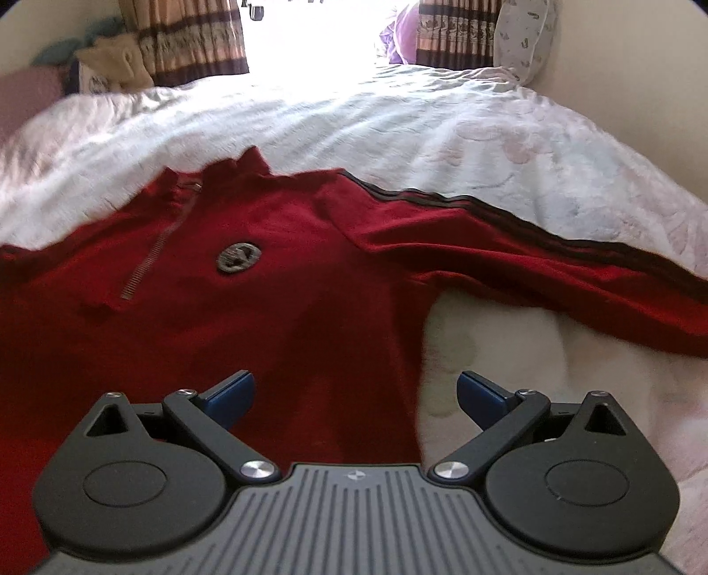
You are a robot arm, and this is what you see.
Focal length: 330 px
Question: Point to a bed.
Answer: (398, 124)

